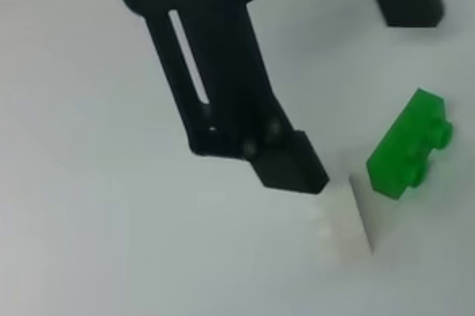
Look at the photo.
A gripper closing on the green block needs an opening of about 0.5 inches.
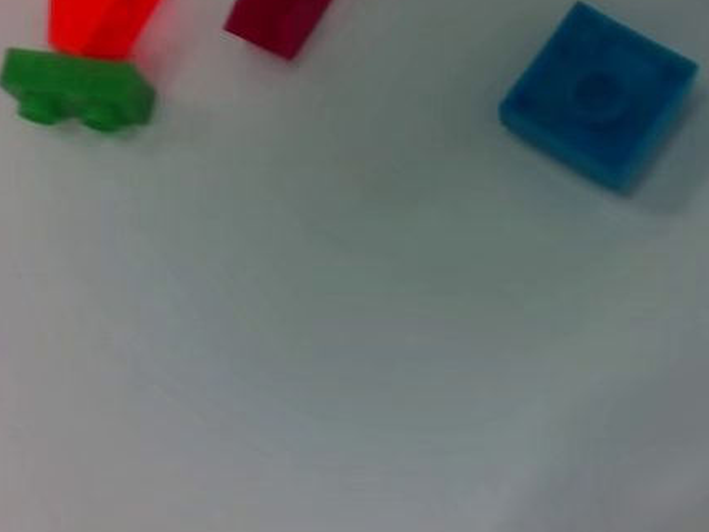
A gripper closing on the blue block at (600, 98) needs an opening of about 1.3 inches.
